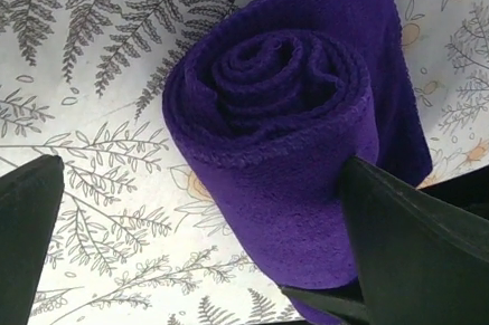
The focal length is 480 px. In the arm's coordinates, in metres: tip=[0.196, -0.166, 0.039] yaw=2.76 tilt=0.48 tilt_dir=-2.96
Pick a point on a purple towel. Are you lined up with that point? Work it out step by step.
Purple towel: pixel (290, 91)
Spot straight below the gripper: (199, 167)
Error right in the picture ≈ 0.030 m
Error up in the picture ≈ 0.020 m
Picture right, in the arm's axes = (cos(yaw), sin(yaw)) = (cos(2.76), sin(2.76)) = (-0.928, 0.372)
Picture up, in the arm's axes = (-sin(yaw), cos(yaw)) = (-0.372, -0.928)
Move = error right · picture right + error up · picture up = 0.030 · (-0.928, 0.372) + 0.020 · (-0.372, -0.928) = (-0.035, -0.007) m
Goal = tip + move = (0.196, -0.166) + (-0.035, -0.007) = (0.161, -0.173) m
Distance to move = √((-0.035)² + (-0.007)²) = 0.036 m
Lined up (within 0.02 m)? 0.036 ≥ 0.02, so no
